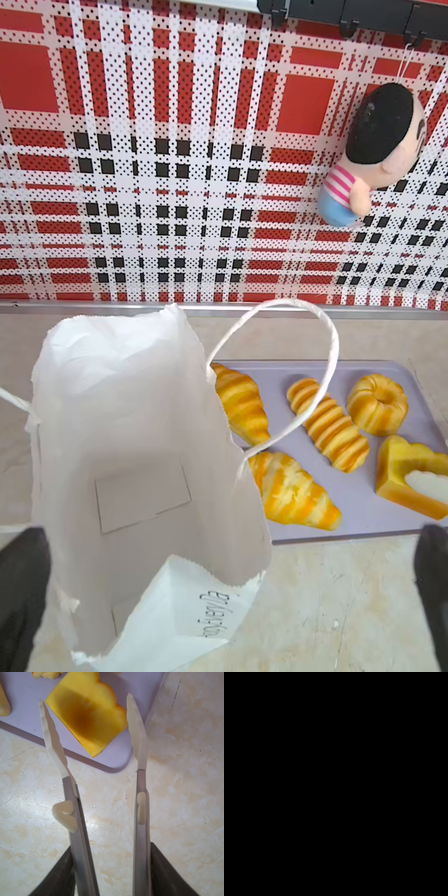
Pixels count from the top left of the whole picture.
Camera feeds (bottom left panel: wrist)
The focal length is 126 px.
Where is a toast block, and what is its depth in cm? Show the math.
Position in the image: (89, 716)
Endpoints: (67, 728), (112, 688)
Size in pixels = sqrt((112 - 67)**2 + (728 - 688)**2) = 60 px
Real size ~ 8.0 cm
Distance = focal length * real size / size in pixels = 126 * 8.0 / 60 = 16.8 cm
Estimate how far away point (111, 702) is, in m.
0.17
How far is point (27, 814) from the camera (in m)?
0.23
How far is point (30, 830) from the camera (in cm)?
23.8
